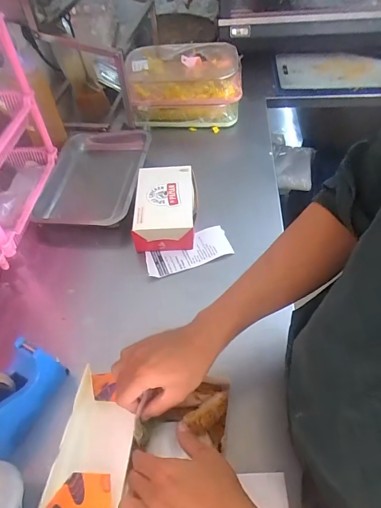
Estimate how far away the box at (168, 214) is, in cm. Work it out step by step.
Edge pixels: (164, 167), (164, 251)
Physical span ≈ 16.8 cm
Span in pixels = 251 - 167 = 84 px
Focal length ≈ 360 px
Distance = focal length × physical span / span in pixels = 360 × 16.8 / 84 = 72.0 cm
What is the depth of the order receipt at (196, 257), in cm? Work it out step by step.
Edge pixels: (146, 268), (227, 238)
Physical span ≈ 16.4 cm
Span in pixels = √((227 - 146)² + (268 - 238)²) = 86 px
Distance = focal length × physical span / span in pixels = 360 × 16.4 / 86 = 68.7 cm
